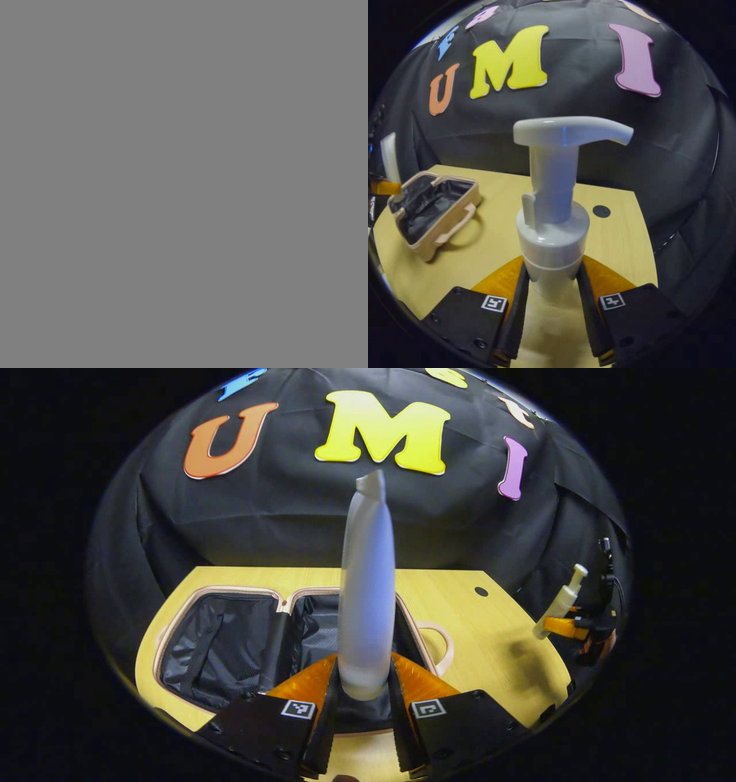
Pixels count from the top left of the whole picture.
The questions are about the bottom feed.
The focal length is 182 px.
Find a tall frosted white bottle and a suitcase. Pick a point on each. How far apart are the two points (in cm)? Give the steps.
Tall frosted white bottle: pixel (367, 597), depth ≈ 8.7 cm
Suitcase: pixel (229, 644), depth ≈ 21.2 cm
Gap across the image ≈ 24.6 cm
Depth gap = 21.2 − 8.7 = 12.5 cm
Total distance = √(gap across the image² + depth gap²) = √(24.6² + 12.5²) = 27.6 cm
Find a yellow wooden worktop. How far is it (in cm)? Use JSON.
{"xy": [494, 638], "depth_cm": 35.1}
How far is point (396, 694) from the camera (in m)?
0.08
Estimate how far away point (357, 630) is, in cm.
9.1
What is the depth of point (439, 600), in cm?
46.9
